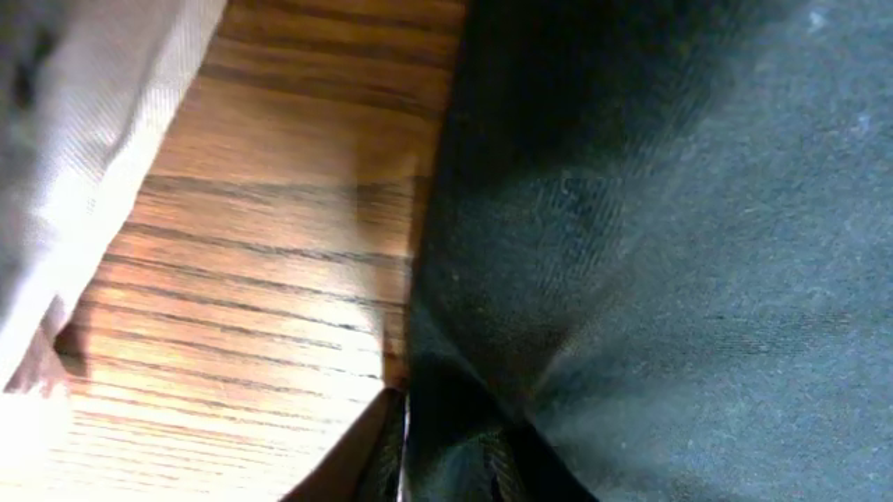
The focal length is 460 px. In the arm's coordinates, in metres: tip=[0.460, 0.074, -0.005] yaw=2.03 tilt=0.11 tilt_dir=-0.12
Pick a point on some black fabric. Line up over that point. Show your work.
Black fabric: pixel (652, 299)
Where the gripper would land: (443, 412)
Offset right in the image: about 0.037 m
Offset up in the image: about 0.030 m
Image right, in the arm's axes = (cos(yaw), sin(yaw)) = (cos(2.03), sin(2.03)) = (-0.443, 0.896)
Image up, in the arm's axes = (-sin(yaw), cos(yaw)) = (-0.896, -0.443)
Move = offset right * image right + offset up * image up = 0.037 * (-0.443, 0.896) + 0.030 * (-0.896, -0.443) = (-0.043, 0.020) m
Goal = tip + move = (0.460, 0.074) + (-0.043, 0.020) = (0.417, 0.094) m
Length of the move = sqrt((-0.043)^2 + 0.020^2) = 0.047 m
Lined up before the move (within 0.02 m)? 0.047 >= 0.02, so no
